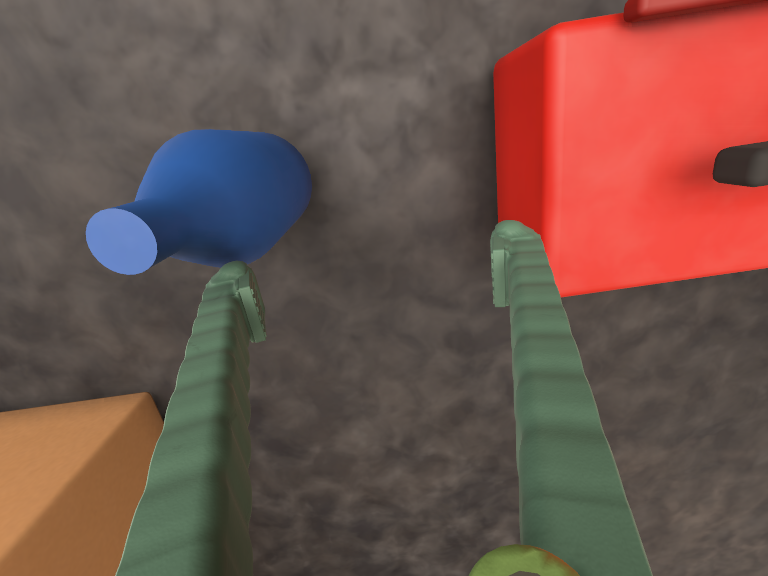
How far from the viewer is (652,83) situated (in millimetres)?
228

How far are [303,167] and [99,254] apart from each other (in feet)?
0.670

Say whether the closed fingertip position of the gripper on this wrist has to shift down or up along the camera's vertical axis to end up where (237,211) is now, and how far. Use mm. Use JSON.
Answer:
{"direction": "up", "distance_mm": 32}

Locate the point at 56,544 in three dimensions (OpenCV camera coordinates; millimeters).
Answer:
(-264, 207, 303)

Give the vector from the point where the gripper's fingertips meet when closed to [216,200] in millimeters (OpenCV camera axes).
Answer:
(-82, -36, -36)

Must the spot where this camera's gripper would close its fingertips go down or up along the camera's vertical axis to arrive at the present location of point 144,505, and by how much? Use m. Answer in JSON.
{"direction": "down", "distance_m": 0.056}

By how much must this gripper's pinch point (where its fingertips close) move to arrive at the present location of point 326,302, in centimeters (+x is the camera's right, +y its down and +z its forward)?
(-5.6, 2.6, 17.3)

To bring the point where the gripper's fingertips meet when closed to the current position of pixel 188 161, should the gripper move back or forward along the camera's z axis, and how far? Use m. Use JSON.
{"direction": "back", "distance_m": 0.032}

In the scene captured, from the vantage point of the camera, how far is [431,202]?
1.213ft

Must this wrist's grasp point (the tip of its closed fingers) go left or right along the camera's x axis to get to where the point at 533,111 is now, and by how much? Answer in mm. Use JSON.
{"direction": "right", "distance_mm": 107}

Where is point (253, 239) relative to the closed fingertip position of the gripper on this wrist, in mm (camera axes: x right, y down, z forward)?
(-75, -20, -1)

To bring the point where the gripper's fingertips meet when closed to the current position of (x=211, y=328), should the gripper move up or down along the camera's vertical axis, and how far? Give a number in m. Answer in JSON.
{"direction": "down", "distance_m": 0.027}

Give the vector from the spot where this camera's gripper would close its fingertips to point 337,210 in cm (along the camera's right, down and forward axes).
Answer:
(-4.0, -6.6, 13.7)

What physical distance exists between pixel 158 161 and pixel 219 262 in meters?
0.064

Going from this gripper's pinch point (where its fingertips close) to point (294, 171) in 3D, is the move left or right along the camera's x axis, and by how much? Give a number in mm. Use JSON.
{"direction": "left", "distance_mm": 64}

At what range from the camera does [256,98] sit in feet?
1.088

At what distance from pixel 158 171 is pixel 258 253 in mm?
76

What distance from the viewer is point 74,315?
404 mm

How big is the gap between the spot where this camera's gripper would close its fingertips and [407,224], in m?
0.156

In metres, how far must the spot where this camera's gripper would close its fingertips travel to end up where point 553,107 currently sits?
0.151
